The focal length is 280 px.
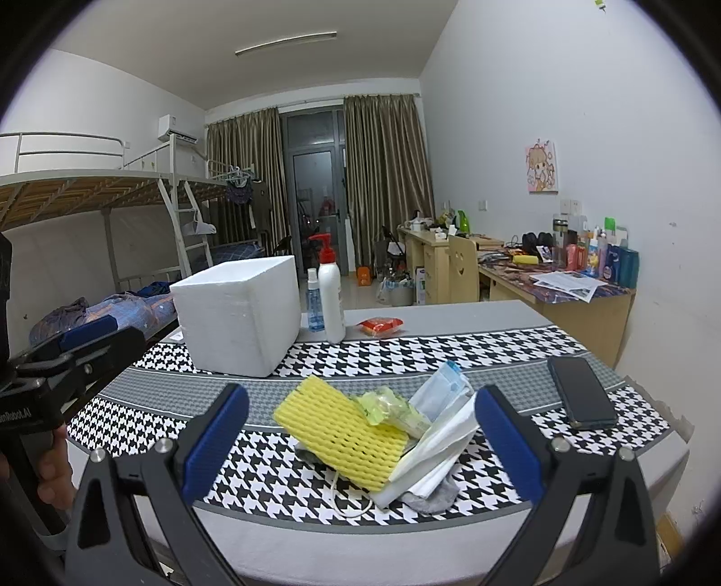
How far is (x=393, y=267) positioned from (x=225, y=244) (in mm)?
2535

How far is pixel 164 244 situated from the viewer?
2.655 metres

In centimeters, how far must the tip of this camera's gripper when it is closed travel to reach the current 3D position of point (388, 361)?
31.3

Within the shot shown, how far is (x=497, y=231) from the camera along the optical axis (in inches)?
75.45

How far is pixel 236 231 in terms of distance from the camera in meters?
3.750

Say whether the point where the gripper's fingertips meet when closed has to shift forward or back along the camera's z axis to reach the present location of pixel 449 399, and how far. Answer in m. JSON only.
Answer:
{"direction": "forward", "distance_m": 0.118}

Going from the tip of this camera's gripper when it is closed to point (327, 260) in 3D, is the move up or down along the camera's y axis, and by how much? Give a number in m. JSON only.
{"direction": "up", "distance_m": 0.118}

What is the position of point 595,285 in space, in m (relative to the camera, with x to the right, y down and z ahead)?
(0.815, -0.075, 0.704)

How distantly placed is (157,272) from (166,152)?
1945 millimetres

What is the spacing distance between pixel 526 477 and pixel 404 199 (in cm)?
398.9

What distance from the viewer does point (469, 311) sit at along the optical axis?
60.3 centimetres

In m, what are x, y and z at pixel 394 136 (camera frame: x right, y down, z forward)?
(0.481, -2.423, 3.373)

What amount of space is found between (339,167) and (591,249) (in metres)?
3.595

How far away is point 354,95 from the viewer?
3149 mm

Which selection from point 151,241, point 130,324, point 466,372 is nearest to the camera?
point 466,372

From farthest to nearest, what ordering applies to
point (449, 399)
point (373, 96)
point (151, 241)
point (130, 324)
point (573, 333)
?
1. point (373, 96)
2. point (151, 241)
3. point (130, 324)
4. point (573, 333)
5. point (449, 399)

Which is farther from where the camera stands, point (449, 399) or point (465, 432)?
point (449, 399)

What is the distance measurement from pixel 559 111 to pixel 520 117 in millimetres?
407

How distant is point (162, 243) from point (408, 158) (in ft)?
11.274

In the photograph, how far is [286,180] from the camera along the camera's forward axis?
3.688m

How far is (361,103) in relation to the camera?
3199 millimetres

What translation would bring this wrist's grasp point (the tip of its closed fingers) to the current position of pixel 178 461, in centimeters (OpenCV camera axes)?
(-5.5, 1.0, -7.0)

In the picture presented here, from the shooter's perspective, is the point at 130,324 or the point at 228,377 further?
the point at 130,324

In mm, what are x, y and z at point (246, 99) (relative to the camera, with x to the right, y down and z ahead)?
(-1782, -3221, 3110)

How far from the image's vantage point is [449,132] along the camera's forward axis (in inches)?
99.28

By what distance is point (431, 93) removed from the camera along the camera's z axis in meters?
2.761

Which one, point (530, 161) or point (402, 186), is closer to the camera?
point (530, 161)
